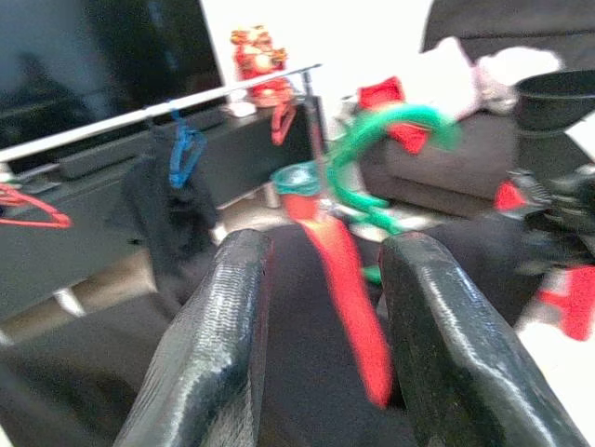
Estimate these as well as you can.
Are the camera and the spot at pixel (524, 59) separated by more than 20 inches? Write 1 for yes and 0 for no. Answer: 1
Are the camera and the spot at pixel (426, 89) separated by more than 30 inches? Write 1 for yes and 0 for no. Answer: 1
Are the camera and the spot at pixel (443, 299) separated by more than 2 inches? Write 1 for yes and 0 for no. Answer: 1
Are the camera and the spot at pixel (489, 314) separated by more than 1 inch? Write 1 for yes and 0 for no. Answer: 1
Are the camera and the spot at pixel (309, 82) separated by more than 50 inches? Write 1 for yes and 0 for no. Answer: 0
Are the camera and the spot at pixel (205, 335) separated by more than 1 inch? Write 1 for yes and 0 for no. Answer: 1
